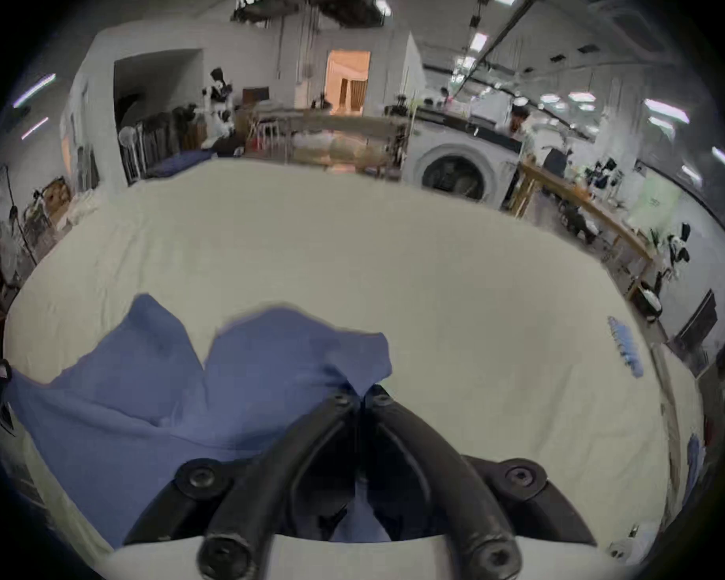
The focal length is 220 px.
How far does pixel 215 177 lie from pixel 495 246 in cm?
84.7

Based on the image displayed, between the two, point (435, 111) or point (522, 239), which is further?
point (435, 111)

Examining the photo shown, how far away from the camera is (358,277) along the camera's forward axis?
1.074 feet

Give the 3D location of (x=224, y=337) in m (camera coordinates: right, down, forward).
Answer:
(-0.134, 0.046, 0.189)

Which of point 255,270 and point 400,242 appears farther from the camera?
point 400,242

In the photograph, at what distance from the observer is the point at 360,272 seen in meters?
0.335

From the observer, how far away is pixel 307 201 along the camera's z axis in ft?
1.598

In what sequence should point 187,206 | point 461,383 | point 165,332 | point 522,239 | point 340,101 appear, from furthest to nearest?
point 340,101, point 522,239, point 187,206, point 461,383, point 165,332

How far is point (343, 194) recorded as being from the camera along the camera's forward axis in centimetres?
53.8

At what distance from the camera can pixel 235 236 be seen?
36.3cm

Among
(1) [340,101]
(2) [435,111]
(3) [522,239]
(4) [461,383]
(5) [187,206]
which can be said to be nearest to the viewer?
(4) [461,383]

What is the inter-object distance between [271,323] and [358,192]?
1.497ft

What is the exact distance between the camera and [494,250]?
0.440m

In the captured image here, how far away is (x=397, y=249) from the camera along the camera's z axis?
0.389 m

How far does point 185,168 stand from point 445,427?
109.4 cm

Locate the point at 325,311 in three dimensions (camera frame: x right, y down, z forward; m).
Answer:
(-0.046, 0.027, 0.277)

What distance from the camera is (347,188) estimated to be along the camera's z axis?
1.888 ft

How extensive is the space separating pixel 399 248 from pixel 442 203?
30.7 centimetres

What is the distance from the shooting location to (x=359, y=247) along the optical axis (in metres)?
0.378

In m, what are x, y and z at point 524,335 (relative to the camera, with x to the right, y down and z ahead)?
(0.247, 0.070, 0.282)

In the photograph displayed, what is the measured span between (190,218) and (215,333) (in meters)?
0.341

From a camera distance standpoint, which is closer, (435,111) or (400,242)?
(400,242)

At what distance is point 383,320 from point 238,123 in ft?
16.176
